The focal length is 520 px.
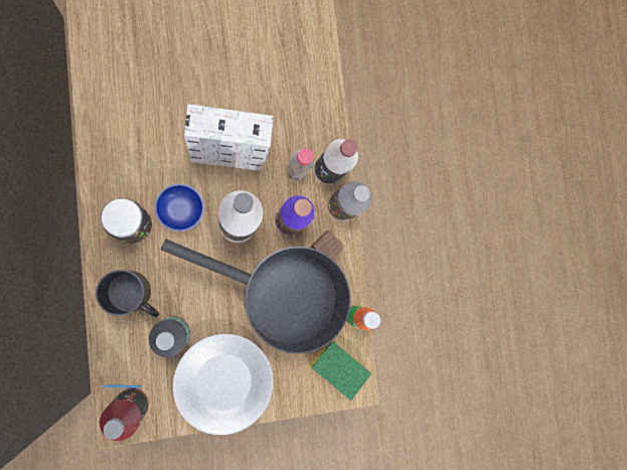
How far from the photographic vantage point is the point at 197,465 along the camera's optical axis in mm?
1661

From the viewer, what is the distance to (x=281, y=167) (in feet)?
3.61

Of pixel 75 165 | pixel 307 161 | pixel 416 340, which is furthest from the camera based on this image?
pixel 416 340

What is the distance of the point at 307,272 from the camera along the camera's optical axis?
1.09 meters

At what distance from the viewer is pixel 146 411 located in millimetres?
983

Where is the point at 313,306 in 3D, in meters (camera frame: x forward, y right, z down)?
(1.083, 0.000, 0.149)

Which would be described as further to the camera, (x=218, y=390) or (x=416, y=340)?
(x=416, y=340)

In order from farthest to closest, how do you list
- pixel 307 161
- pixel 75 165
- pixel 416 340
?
pixel 416 340 → pixel 75 165 → pixel 307 161

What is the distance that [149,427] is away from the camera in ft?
3.31

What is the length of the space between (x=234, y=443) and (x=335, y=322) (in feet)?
2.88

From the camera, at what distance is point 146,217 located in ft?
3.16

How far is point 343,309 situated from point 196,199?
370 mm

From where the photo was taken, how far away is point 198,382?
1.03 meters

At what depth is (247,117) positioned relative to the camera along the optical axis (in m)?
0.90

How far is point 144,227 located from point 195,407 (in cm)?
36.6

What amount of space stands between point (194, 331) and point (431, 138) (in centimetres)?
122.4

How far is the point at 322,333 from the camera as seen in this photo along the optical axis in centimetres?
105.4

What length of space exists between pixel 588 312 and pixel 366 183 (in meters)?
0.97

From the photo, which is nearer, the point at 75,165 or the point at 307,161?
the point at 307,161

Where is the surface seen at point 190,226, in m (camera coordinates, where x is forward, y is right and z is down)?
(1.033, -0.245, -0.016)

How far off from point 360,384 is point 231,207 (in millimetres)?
467

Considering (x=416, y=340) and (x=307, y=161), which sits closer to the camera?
(x=307, y=161)

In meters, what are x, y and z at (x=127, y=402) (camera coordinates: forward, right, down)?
(0.900, -0.324, 0.290)
